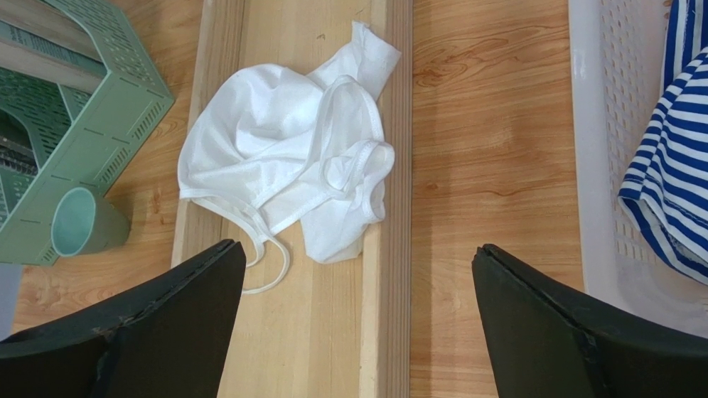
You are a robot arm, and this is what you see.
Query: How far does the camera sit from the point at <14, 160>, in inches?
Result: 23 in from the camera.
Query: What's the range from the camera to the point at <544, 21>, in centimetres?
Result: Approximately 36 cm.
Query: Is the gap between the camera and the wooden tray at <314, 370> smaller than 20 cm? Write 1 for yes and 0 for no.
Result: 0
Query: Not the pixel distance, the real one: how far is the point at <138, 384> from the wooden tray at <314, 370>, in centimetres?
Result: roughly 34 cm
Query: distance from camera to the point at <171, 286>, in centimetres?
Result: Depth: 10 cm.
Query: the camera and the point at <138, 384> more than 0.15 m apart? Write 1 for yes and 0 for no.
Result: 0
